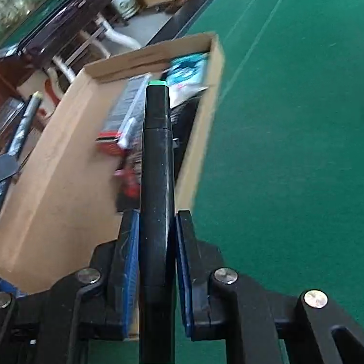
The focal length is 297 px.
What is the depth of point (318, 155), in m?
0.203
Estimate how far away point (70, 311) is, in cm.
6.5
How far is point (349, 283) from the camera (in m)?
0.136
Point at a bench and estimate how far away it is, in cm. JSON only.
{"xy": [328, 200], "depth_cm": 17.7}
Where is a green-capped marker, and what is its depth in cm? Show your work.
Position in the image: (157, 200)
Edges: (140, 223), (175, 223)
Apparent size = 175 − 140 = 35 px
Real size ≈ 1.4 cm
Depth = focal length × real size / apparent size = 297 × 1.4 / 35 = 11.9 cm
